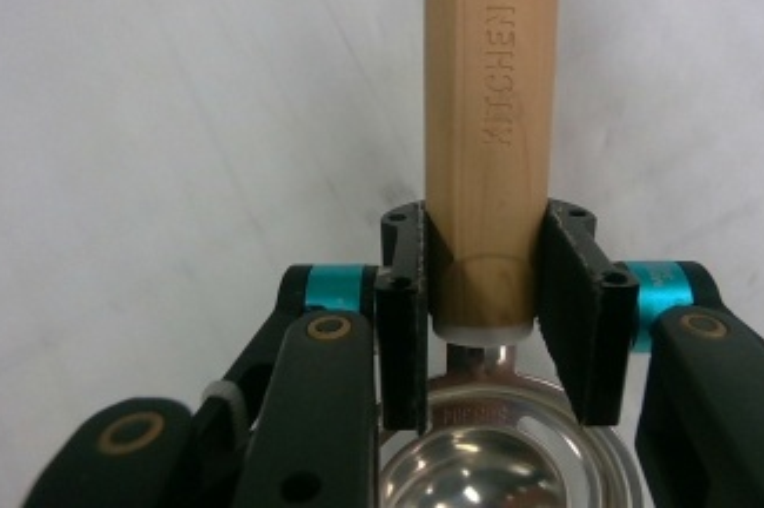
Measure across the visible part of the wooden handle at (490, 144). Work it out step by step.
Physical size ≈ 2.2 cm
Opposite edges: (426, 144), (548, 144)
Size in pixels = 548 − 426 = 122 px
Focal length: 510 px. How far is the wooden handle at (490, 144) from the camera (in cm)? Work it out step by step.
Distance = focal length × physical size / size in pixels = 510 × 2.2 / 122 = 9.2 cm
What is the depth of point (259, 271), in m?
0.143
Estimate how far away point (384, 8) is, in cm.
14.8
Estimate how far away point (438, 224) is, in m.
0.096
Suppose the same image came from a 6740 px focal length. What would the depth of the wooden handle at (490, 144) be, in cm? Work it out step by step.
Distance = focal length × physical size / size in pixels = 6740 × 2.2 / 122 = 121.5 cm
